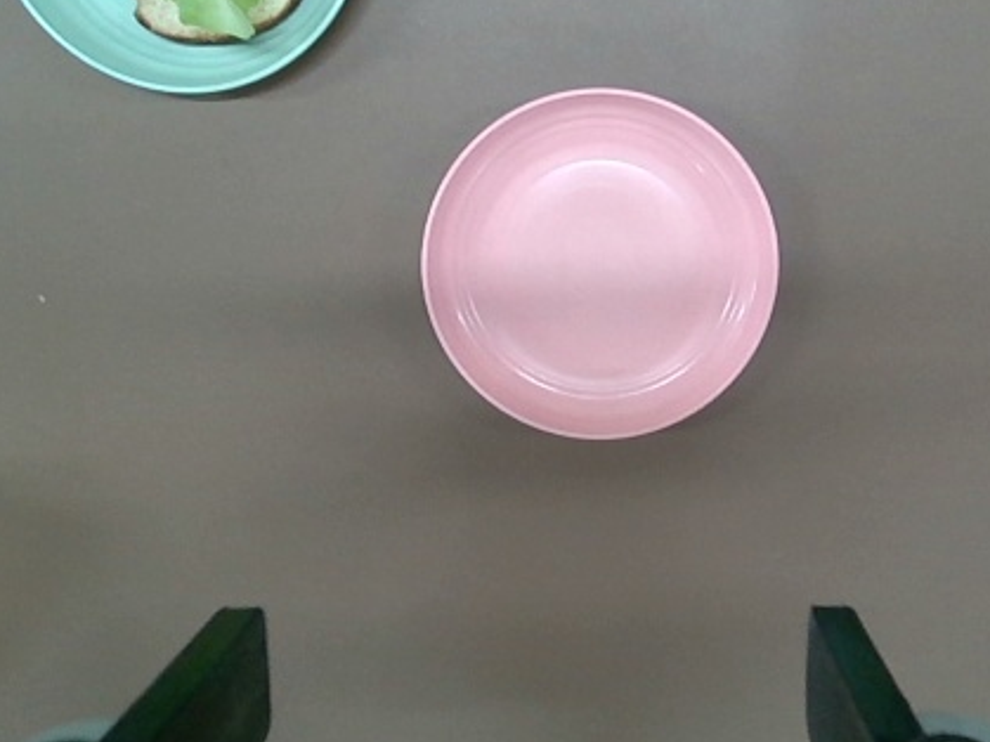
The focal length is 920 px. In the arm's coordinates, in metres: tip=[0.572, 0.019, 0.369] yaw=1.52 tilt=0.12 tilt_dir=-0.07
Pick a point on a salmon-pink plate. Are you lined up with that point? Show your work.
Salmon-pink plate: at (601, 261)
Spot straight below the gripper: (580, 257)
Offset right in the image: about 0.011 m
Offset up in the image: about -0.002 m
Image right, in the arm's axes = (cos(yaw), sin(yaw)) = (cos(1.52), sin(1.52)) = (0.051, 0.999)
Image up, in the arm's axes = (-sin(yaw), cos(yaw)) = (-0.999, 0.051)
Move = offset right * image right + offset up * image up = 0.011 * (0.051, 0.999) + (-0.002) * (-0.999, 0.051) = (0.003, 0.011) m
Target = tip + move = (0.572, 0.019) + (0.003, 0.011) = (0.575, 0.030) m
Distance to move = sqrt(0.003^2 + 0.011^2) = 0.011 m
Lined up (within 0.02 m)? 0.011 < 0.02, so yes
